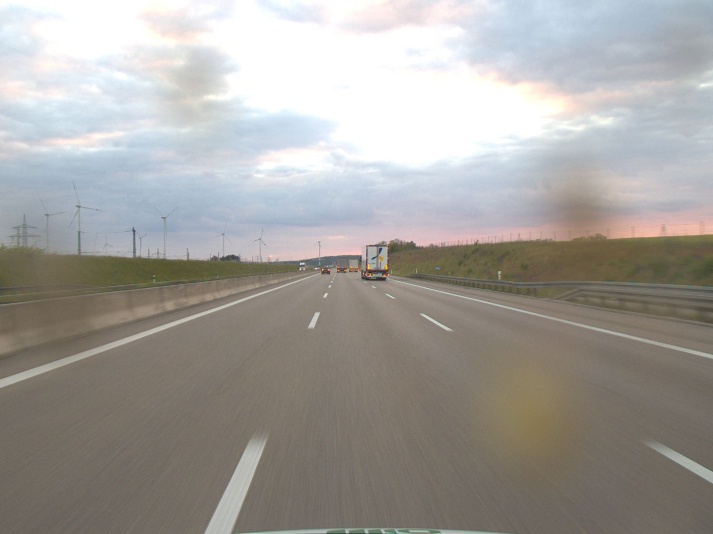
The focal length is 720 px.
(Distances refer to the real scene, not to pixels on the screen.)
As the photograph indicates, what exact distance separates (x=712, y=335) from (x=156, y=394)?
13206 mm

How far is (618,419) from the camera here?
7.33 metres

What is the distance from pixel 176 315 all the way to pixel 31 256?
5636cm

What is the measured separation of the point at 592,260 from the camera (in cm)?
4337

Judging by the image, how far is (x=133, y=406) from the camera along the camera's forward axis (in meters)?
7.84

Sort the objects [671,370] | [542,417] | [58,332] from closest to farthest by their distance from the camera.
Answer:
[542,417] < [671,370] < [58,332]

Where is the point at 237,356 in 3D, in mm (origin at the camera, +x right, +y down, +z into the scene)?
(-2022, 1451, 12156)

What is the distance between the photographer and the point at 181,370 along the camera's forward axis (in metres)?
10.6

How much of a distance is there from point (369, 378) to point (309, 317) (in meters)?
11.9

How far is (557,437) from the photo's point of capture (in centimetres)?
651

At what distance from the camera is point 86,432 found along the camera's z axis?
6.56 m

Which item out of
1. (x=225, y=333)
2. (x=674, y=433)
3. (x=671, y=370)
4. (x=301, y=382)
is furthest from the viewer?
(x=225, y=333)

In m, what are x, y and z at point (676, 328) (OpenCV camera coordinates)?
(8.10, 1.49, 18.35)

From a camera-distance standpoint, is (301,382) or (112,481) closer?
(112,481)

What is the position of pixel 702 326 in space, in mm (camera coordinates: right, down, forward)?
(9059, 1488, 18983)

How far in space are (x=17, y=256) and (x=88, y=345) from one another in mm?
62076

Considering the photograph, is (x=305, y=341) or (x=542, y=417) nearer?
(x=542, y=417)

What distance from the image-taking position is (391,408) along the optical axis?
7.78 m

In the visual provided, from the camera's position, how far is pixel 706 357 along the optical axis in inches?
500

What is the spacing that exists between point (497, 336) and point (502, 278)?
37.2 meters

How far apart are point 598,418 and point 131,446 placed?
179 inches

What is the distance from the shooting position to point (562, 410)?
7775 mm
